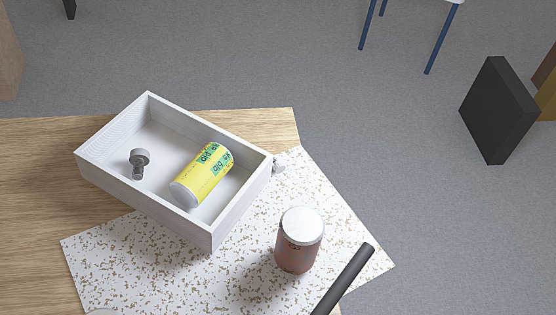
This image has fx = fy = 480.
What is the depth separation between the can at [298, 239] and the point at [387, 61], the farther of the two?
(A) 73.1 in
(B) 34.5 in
(A)
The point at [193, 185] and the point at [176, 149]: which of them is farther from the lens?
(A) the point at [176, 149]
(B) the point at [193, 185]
(A)
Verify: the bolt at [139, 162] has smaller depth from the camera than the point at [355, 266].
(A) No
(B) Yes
(A)
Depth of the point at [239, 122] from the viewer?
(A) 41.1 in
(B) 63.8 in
(A)
